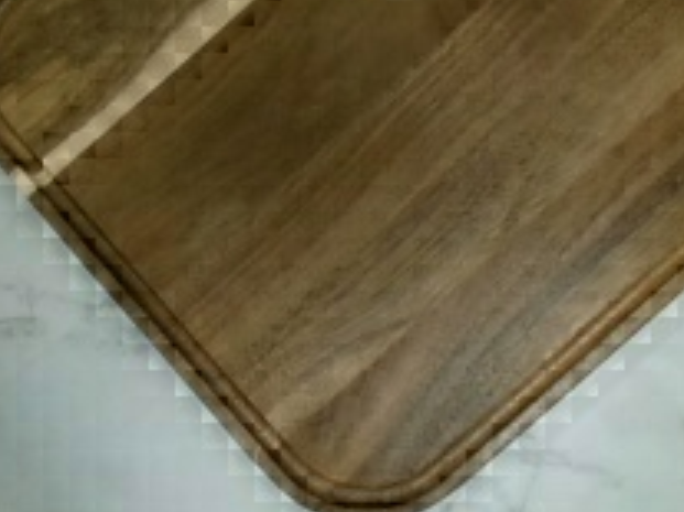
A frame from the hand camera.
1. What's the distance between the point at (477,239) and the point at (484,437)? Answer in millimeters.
Just about 85 millimeters.
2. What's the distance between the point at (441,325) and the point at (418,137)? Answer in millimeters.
Just about 84 millimeters.
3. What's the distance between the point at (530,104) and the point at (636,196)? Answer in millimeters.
Just about 61 millimeters.
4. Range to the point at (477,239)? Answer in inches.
Depth: 17.4 inches.
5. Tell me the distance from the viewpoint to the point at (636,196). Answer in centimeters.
The point at (636,196) sits about 43.9 centimeters away.
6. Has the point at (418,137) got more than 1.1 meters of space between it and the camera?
nope
